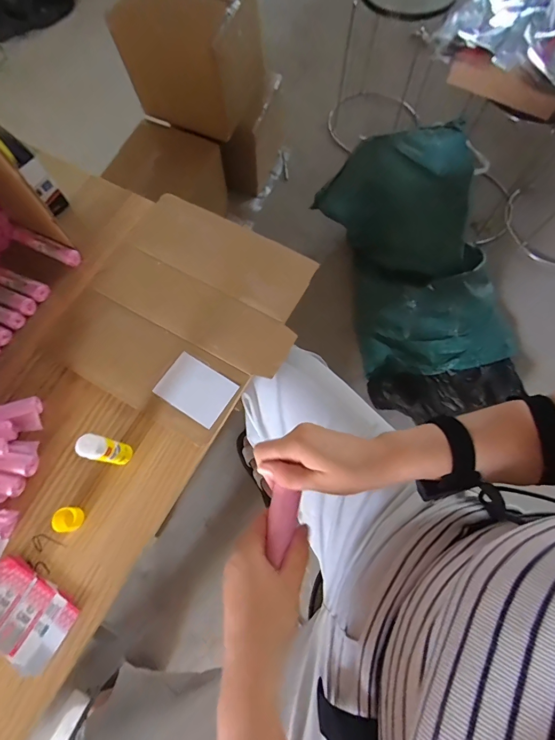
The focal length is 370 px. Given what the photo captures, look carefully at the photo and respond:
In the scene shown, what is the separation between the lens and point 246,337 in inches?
23.71

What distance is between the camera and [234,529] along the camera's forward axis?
1016 millimetres

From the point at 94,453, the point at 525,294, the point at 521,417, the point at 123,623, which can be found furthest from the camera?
the point at 525,294

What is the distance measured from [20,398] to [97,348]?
0.133 meters

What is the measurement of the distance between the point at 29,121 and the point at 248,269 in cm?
203.1

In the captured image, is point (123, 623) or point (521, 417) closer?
point (521, 417)

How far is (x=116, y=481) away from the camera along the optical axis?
1.785 feet

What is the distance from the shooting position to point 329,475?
0.340 metres

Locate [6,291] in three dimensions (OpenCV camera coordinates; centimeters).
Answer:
(-44.9, -12.9, 61.4)

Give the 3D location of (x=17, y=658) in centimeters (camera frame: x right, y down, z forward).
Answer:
(-32.3, 35.8, 46.1)

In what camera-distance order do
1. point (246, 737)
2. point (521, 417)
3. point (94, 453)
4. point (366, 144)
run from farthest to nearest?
point (366, 144), point (94, 453), point (521, 417), point (246, 737)

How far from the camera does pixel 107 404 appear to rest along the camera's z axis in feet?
1.872

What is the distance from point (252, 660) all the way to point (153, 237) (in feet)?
2.077

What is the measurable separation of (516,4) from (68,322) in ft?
3.873

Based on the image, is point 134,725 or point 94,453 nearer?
point 94,453

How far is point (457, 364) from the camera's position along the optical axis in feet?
3.546

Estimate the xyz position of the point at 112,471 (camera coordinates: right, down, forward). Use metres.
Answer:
(-0.245, 0.150, 0.549)

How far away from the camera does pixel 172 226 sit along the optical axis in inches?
26.35

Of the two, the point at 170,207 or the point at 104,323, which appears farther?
the point at 170,207

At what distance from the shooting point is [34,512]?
1.722ft

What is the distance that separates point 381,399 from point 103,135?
7.047ft

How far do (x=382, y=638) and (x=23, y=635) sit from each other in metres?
0.448

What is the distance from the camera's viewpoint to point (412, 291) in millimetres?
1051
